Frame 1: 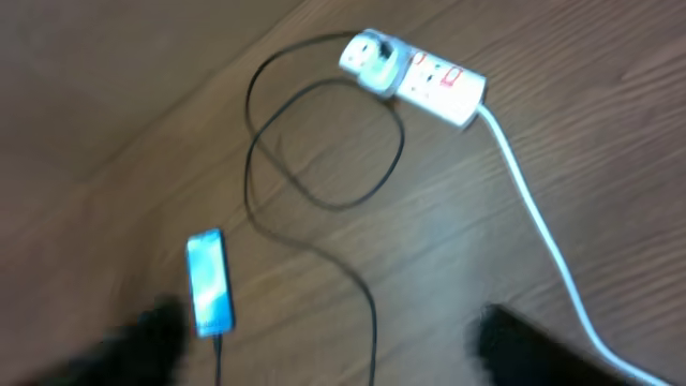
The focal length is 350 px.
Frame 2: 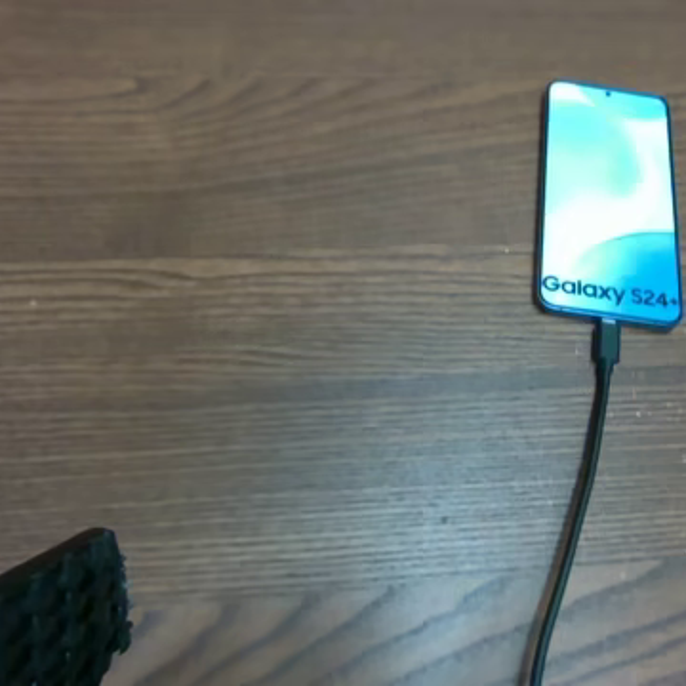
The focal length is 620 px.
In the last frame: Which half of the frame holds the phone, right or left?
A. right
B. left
A
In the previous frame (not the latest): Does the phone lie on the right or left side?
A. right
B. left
B
